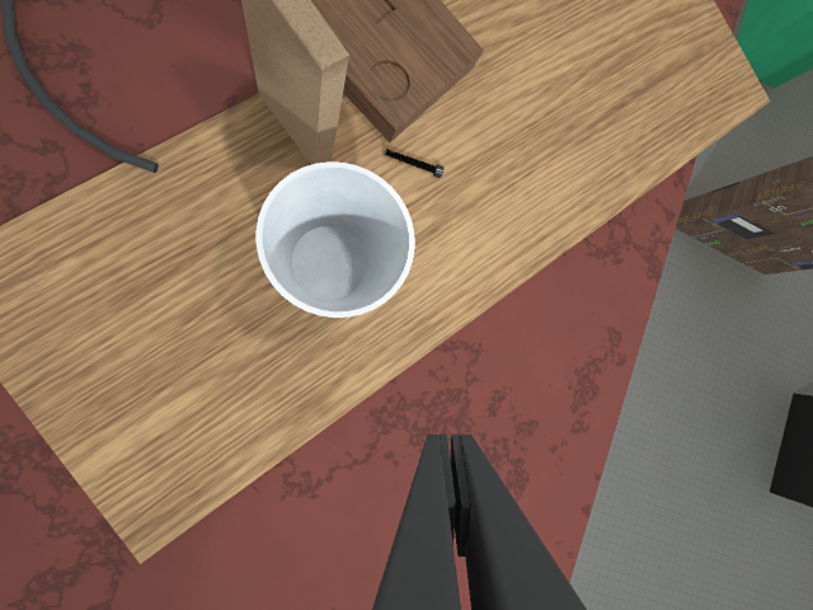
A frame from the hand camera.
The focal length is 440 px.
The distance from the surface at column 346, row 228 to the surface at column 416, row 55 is 0.133m.
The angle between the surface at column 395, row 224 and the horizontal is 81°.
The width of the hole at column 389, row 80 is 0.029m.
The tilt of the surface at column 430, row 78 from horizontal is 0°.
